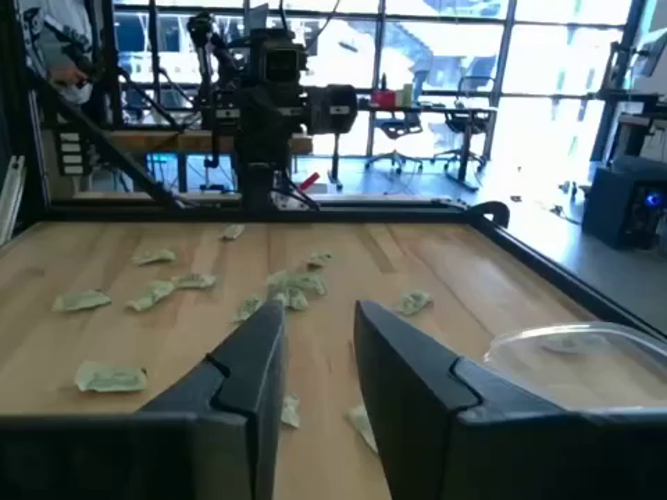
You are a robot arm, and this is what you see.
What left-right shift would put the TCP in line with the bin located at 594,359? Right by 266 millimetres.
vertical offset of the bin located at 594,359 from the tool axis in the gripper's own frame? Down by 179 millimetres.
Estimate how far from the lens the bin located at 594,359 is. 404 millimetres.
